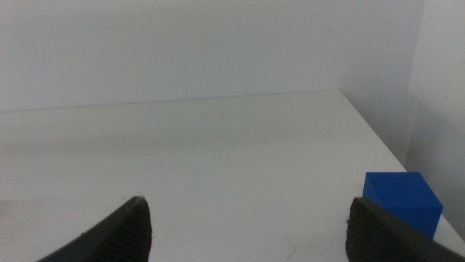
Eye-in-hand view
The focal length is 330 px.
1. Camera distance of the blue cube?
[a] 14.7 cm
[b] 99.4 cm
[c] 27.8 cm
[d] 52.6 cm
[c] 27.8 cm
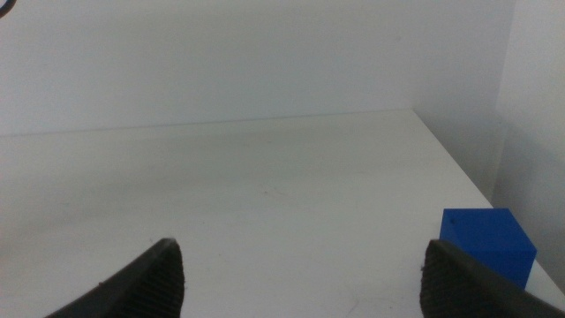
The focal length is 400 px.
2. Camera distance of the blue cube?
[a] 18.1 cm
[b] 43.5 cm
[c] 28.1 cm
[c] 28.1 cm
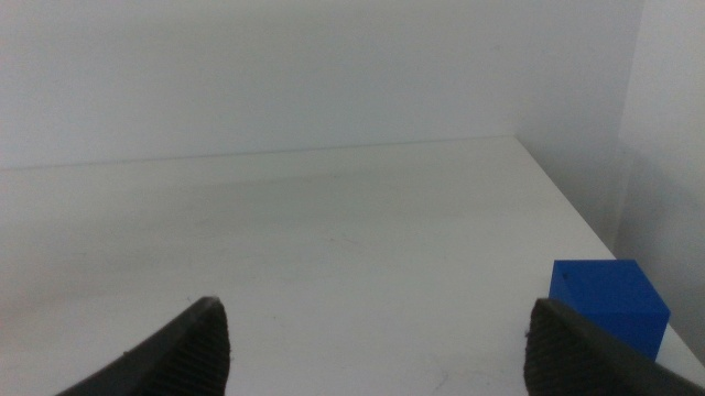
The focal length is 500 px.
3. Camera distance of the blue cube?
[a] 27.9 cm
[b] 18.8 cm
[a] 27.9 cm
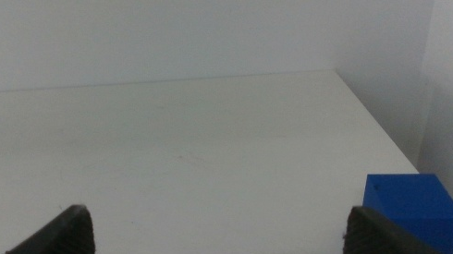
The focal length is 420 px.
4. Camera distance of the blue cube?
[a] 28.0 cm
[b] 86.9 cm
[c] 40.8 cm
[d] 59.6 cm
[a] 28.0 cm
